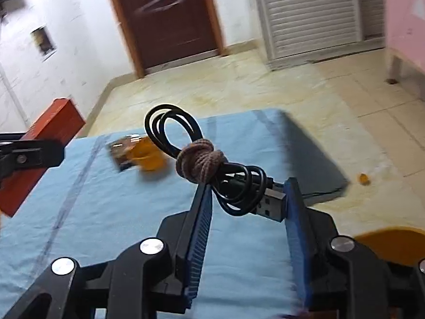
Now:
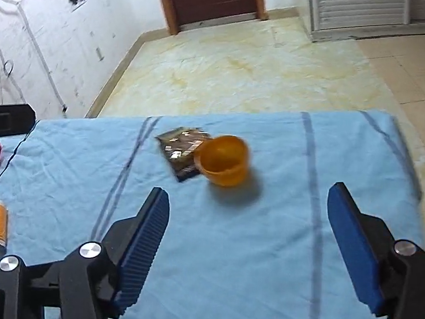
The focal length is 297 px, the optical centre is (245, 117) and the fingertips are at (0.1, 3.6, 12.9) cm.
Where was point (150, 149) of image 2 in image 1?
[103, 154]
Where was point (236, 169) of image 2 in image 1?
[153, 155]
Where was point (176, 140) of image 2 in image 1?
[121, 145]
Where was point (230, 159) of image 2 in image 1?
[151, 149]
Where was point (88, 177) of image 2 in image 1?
[59, 179]
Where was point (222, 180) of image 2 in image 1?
[147, 166]
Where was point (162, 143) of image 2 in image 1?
[112, 149]
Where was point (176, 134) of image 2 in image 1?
[121, 141]
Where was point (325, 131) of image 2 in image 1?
[225, 126]
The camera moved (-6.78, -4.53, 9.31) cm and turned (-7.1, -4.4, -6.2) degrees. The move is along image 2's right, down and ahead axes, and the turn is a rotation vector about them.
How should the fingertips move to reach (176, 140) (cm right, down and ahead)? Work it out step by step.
Same point in image 1: (121, 145)
Lens distortion: small
Corrected for the turn = (121, 145) rotated by (7.1, 4.4, 6.2) degrees = (147, 96)
Disparity in y = 96 - 140 = -44 px
Pixels from centre = 96 - 117 = -21 px
Depth = (focal length * move down - pixels from centre * move ahead) / disparity = (297 * (-4.53) - (-21) * 9.31) / (-44) = (-1345.41 - (-195.51)) / (-44) = -1149.9 / (-44) = 26.1 cm
Right of the camera: about -6.2 cm
Down from the camera: about 2.1 cm
Offset = (right, down, depth) - fingertips = (-6.2, 2.1, 26.1) - (0.1, 3.6, 12.9) = (-6.3, -1.5, 13.2) cm
Between the fingers? no
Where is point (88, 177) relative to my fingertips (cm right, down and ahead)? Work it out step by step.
Same point in image 1: (59, 179)
Lens distortion: significant, but it mostly cancels in the depth
Corrected for the turn = (59, 179) rotated by (7.1, 4.4, 6.2) degrees = (88, 122)
Disparity in y = 122 - 177 = -55 px
Pixels from centre = 122 - 117 = 5 px
Depth = (focal length * move down - pixels from centre * move ahead) / disparity = (297 * (-4.53) - 5 * 9.31) / (-55) = (-1345.41 - 46.55) / (-55) = -1391.96 / (-55) = 25.3 cm
Right of the camera: about -15.1 cm
Down from the camera: about 5.8 cm
Offset = (right, down, depth) - fingertips = (-15.1, 5.8, 25.3) - (0.1, 3.6, 12.9) = (-15.2, 2.2, 12.4) cm
Between the fingers? no
